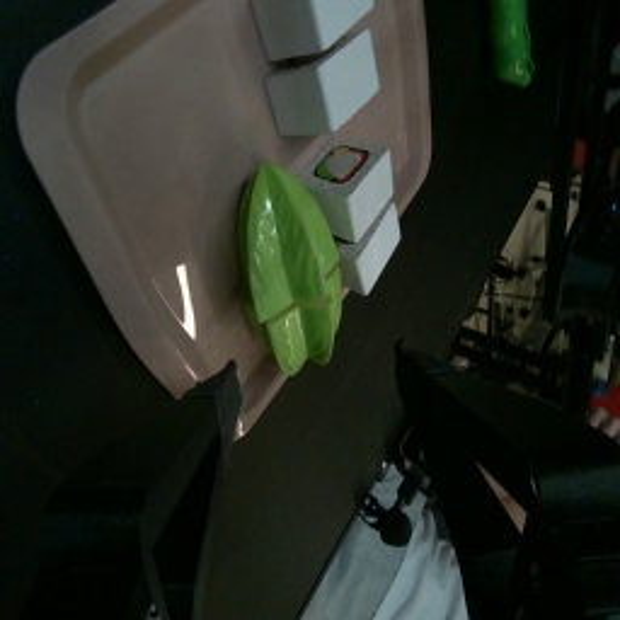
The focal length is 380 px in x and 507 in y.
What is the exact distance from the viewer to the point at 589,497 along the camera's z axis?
0.236ft

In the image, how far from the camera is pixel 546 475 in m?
0.07

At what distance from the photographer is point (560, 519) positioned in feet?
0.23

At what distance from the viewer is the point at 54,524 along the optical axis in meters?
0.07

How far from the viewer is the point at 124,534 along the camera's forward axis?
0.07 meters

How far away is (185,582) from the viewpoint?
98 mm

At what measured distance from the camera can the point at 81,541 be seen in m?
0.07
